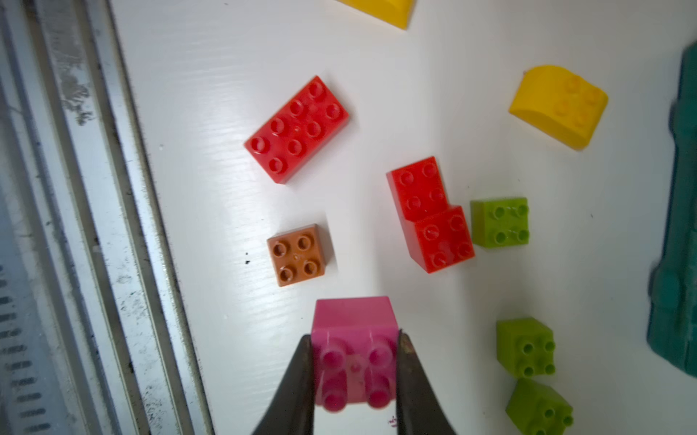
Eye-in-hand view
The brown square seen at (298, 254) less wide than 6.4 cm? Yes.
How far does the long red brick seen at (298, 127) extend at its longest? 6.3 cm.
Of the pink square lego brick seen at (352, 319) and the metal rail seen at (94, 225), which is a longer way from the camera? The metal rail.
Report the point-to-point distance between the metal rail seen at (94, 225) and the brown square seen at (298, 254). 14.1 cm.
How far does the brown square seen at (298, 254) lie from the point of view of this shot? 16.1 cm.
